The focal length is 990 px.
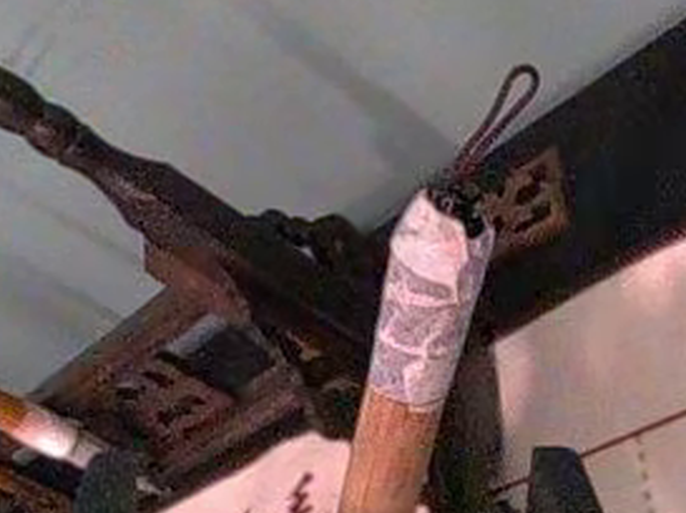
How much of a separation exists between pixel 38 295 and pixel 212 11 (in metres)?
0.202

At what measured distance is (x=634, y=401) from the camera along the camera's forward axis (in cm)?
27.8

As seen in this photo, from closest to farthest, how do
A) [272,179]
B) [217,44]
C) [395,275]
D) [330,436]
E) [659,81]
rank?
[395,275], [330,436], [659,81], [217,44], [272,179]

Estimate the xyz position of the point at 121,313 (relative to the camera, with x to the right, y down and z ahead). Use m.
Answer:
(-0.112, 0.028, 0.499)

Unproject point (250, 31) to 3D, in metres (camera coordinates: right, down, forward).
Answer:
(-0.035, -0.084, 0.363)

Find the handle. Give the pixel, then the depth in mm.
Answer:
(370, 496), 170 mm

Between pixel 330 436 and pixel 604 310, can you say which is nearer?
pixel 330 436

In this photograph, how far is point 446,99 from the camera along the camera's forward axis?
38.4 cm

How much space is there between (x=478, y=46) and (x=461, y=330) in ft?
0.749

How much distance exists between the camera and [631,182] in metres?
0.324

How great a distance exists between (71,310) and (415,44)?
0.778 ft

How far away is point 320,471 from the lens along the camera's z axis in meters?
0.366

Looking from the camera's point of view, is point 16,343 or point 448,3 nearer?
point 448,3

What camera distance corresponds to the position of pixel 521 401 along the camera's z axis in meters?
0.311

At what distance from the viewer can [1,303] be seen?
19.51 inches

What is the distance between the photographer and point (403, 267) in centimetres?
15.1

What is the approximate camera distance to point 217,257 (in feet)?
0.850

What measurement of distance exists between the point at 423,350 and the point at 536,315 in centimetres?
17.5
